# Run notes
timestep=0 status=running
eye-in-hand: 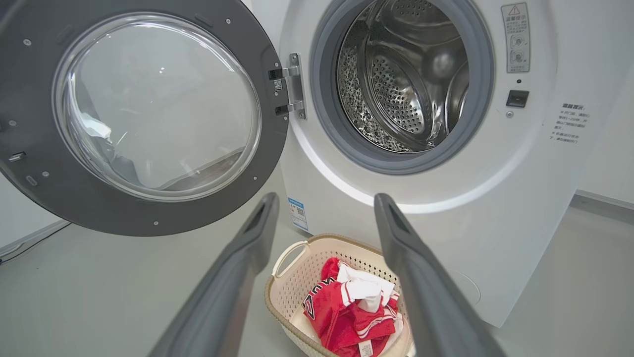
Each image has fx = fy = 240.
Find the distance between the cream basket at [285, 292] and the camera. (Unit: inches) Around 19.7 inches.
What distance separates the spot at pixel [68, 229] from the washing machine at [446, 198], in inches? Around 50.0 inches.
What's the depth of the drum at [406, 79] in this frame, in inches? Around 27.1 inches.
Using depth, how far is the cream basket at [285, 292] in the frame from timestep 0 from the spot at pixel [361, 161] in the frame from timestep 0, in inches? Around 12.2 inches.
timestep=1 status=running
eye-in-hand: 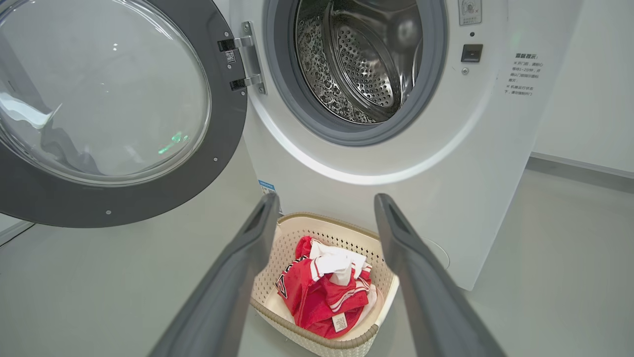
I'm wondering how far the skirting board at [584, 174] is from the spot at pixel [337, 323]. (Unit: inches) Around 37.4 inches.
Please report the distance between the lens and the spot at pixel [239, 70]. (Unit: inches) Around 18.2 inches.
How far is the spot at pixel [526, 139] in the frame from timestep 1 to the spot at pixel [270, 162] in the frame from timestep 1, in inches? Around 19.2 inches.
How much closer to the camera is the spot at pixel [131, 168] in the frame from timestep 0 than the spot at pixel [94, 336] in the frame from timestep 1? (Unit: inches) 5.4 inches.
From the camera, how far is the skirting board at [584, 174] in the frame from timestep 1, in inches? Around 30.1 inches.
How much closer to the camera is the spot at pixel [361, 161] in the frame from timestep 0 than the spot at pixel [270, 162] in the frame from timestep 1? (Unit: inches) 4.4 inches.
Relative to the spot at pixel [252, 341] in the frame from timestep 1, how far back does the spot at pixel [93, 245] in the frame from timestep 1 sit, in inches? Around 11.2 inches.
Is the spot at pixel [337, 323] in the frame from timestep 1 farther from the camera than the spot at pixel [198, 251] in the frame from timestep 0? No.
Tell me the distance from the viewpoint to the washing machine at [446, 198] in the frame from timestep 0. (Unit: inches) Around 16.3 inches.
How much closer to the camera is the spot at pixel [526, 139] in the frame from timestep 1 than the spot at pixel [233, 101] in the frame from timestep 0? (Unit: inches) 5.5 inches.
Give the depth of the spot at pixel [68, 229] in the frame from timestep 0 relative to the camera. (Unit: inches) Around 35.6 inches.
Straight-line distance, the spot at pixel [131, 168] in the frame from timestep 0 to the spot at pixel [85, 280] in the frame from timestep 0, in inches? Around 23.4 inches.
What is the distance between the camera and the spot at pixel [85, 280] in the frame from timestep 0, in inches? Around 26.9 inches.
